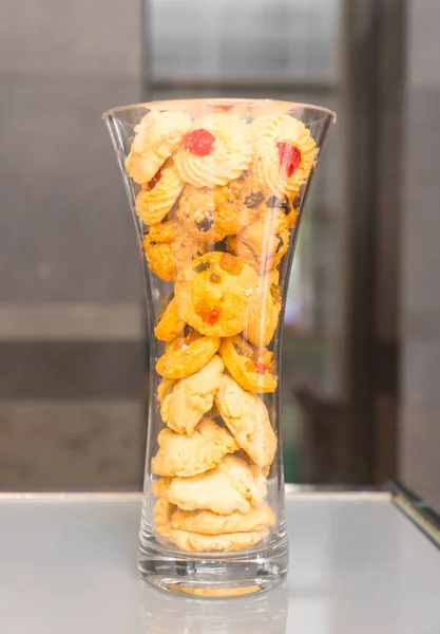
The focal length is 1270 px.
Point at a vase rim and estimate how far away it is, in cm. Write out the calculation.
Pixel: (225, 101)
Endpoints: (107, 110), (335, 112)
Span in the image = √((335 - 107)² + (112 - 110)²) = 228 px
True span ≈ 11.8 cm
Distance = focal length · true span / span in the image = 1270 · 11.8 / 228 = 65.7 cm
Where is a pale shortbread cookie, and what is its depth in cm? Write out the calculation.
Pixel: (215, 488)
Endpoints: (153, 492), (265, 484)
Span in the image = √((265 - 153)² + (492 - 484)²) = 112 px
True span ≈ 5.6 cm
Distance = focal length · true span / span in the image = 1270 · 5.6 / 112 = 63.5 cm
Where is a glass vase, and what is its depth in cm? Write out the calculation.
Pixel: (213, 328)
Endpoints: (213, 594), (217, 99)
Span in the image = √((217 - 213)² + (594 - 99)²) = 495 px
True span ≈ 24.8 cm
Distance = focal length · true span / span in the image = 1270 · 24.8 / 495 = 63.6 cm
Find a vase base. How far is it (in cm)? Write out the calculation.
Pixel: (213, 570)
Endpoints: (139, 570), (286, 571)
Span in the image = √((286 - 139)² + (571 - 570)²) = 147 px
True span ≈ 7.4 cm
Distance = focal length · true span / span in the image = 1270 · 7.4 / 147 = 63.9 cm
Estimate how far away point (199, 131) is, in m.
0.623
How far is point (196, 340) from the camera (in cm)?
64.2
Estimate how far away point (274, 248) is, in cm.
64.5
